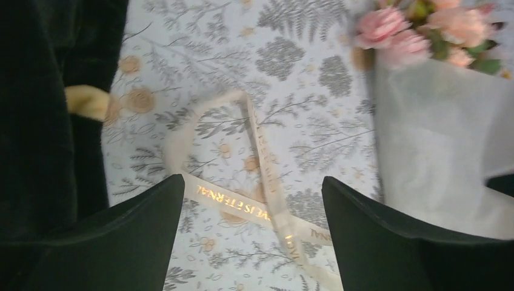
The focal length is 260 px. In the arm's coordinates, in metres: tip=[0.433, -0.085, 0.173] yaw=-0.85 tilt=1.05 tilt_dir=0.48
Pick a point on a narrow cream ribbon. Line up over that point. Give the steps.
Narrow cream ribbon: pixel (295, 230)
Spot straight below the gripper: (201, 180)
Gap right in the image ~ 0.122 m
Gap up in the image ~ -0.063 m
Image right, in the arm's axes = (cos(yaw), sin(yaw)) = (cos(-0.85), sin(-0.85)) = (0.660, -0.751)
Image up, in the arm's axes = (-sin(yaw), cos(yaw)) = (0.751, 0.660)
Move = gap right * image right + gap up * image up = 0.122 * (0.660, -0.751) + (-0.063) * (0.751, 0.660) = (0.033, -0.133) m
New position = tip + move = (0.433, -0.085) + (0.033, -0.133) = (0.466, -0.218) m
Distance to move = sqrt(0.033**2 + (-0.133)**2) = 0.137 m
Already lined up (within 0.02 m)? 0.137 >= 0.02, so no
